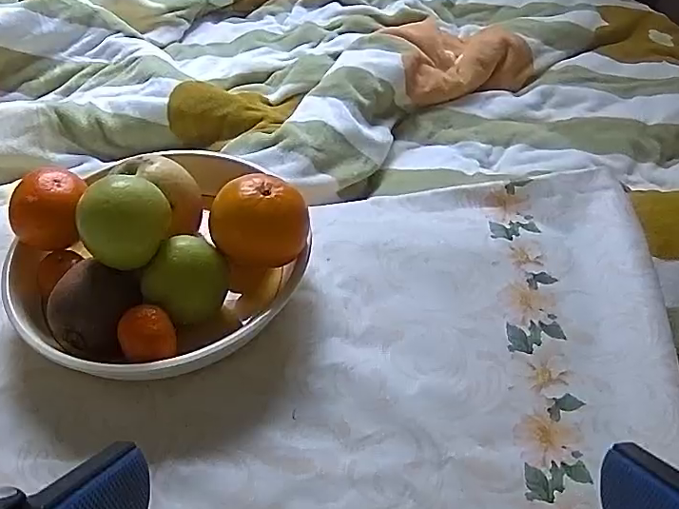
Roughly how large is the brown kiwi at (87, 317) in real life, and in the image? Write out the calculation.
Physical size ≈ 5.3 cm
Edge pixels: (75, 354), (105, 266)
Size in the image = √((105 - 75)² + (354 - 266)²) = 93 px
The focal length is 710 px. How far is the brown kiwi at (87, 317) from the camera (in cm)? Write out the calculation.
Distance from the camera = focal length · physical size / size in the image = 710 · 5.3 / 93 = 40.5 cm
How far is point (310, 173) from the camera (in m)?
0.739
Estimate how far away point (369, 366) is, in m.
0.405
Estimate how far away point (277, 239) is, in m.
0.398
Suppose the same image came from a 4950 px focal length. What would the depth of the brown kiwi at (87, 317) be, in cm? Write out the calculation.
Distance from the camera = focal length · physical size / size in the image = 4950 · 5.3 / 93 = 282.1 cm
